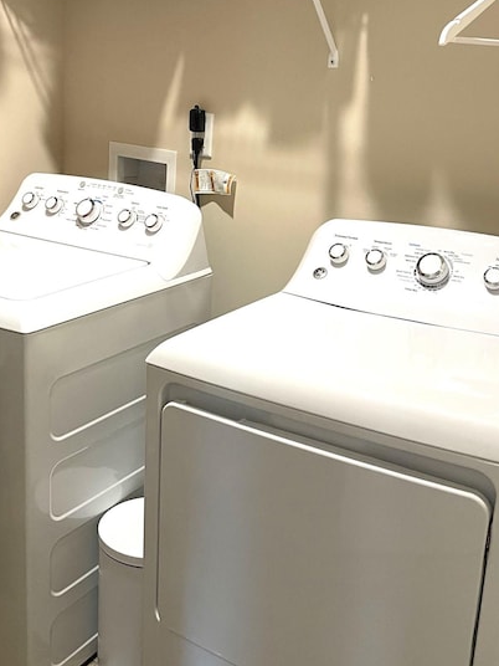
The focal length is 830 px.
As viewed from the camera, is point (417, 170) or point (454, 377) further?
point (417, 170)

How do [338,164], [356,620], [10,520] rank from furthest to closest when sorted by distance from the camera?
[338,164]
[10,520]
[356,620]

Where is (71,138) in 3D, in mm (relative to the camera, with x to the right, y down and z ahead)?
(-537, -585, 2480)

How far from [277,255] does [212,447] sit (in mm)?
881

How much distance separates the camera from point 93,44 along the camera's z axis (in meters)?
2.37

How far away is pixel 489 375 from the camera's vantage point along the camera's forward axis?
139 cm

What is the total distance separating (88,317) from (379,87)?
2.85ft

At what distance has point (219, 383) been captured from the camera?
1.39 meters

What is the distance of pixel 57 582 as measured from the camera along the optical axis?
6.02 ft

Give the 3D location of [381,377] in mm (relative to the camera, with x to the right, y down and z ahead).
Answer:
(213, 71, 1356)

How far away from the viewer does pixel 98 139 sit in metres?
2.43

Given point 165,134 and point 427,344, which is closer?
point 427,344

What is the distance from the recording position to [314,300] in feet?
5.93

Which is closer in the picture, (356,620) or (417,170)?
(356,620)

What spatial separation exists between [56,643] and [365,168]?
4.28 ft

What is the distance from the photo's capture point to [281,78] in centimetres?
207

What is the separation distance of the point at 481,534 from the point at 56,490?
3.01 ft

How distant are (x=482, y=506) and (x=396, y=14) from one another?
1.19 metres

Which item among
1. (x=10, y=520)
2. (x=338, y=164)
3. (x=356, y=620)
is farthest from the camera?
(x=338, y=164)

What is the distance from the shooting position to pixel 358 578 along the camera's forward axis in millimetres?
1330

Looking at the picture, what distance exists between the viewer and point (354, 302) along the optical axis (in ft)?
5.78

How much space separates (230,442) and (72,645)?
2.76 ft

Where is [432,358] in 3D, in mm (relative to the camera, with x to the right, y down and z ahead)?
(319, 44, 1466)
